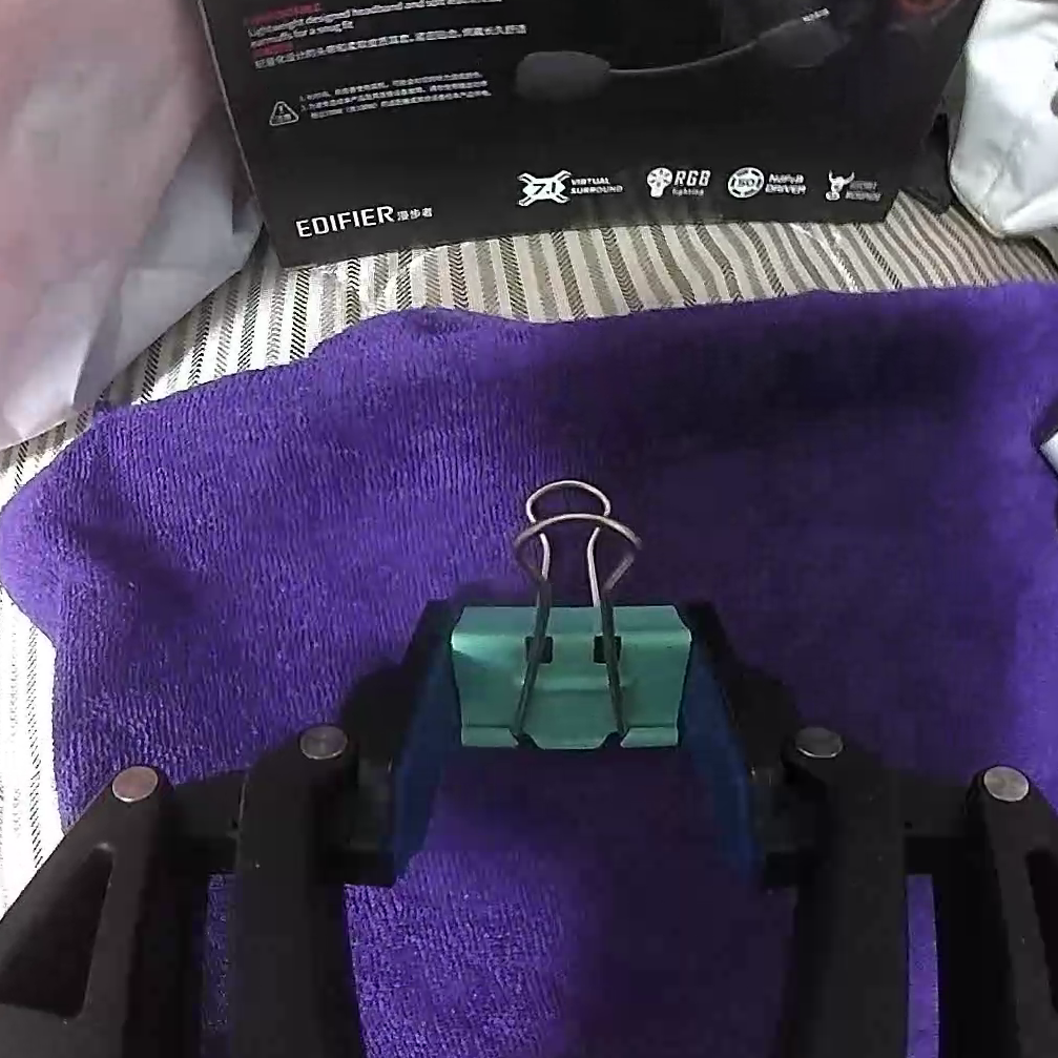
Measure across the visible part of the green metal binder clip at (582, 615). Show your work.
Actual size ≈ 3.9 cm
Opposite edges: (460, 615), (679, 615)
Size in the image = 679 − 460 = 219 px
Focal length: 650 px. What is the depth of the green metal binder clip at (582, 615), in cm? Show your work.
Depth = focal length × actual size ÷ size in the image = 650 × 3.9 ÷ 219 = 11.6 cm
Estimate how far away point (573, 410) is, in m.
0.130
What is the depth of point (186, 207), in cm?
14.2
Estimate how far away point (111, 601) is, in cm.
9.6
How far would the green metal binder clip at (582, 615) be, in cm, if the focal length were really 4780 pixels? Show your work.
Depth = focal length × actual size ÷ size in the image = 4780 × 3.9 ÷ 219 = 85.1 cm
